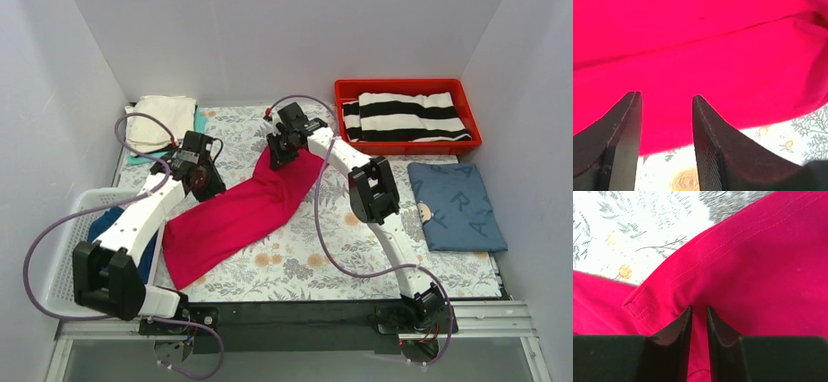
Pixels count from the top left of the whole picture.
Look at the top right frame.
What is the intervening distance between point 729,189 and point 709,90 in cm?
24.4

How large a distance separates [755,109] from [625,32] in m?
0.14

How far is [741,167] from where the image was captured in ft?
0.24

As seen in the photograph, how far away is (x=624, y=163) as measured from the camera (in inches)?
3.84

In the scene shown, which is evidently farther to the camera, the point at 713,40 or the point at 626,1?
the point at 713,40

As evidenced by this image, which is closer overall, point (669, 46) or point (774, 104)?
point (669, 46)

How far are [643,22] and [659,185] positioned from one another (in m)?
0.17

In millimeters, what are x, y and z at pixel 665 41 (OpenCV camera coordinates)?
(-28, -43, 266)

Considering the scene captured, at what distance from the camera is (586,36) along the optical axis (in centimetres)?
24.4

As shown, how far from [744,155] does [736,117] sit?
23.6 cm

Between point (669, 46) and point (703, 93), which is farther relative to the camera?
point (703, 93)

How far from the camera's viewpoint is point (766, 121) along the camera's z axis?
0.33 metres

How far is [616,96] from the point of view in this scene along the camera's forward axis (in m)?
0.28

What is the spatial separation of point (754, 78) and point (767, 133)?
0.238 feet

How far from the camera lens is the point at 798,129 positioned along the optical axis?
36.4 cm

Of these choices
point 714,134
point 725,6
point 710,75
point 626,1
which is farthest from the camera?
point 710,75

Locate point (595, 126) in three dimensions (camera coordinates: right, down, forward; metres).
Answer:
(-0.032, 0.009, 0.101)

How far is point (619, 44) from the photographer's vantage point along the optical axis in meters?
0.26

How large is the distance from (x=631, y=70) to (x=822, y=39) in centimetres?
16.8

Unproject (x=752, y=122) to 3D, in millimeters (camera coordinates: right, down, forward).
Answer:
(48, 24, 326)

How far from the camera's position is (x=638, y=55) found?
0.27 metres

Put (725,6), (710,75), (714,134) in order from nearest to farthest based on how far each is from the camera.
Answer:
(714,134)
(725,6)
(710,75)

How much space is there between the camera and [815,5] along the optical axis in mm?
283
